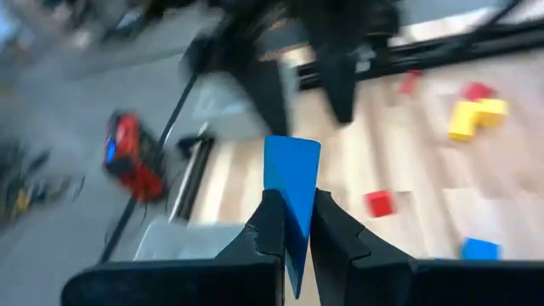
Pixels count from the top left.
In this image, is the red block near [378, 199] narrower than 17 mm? no
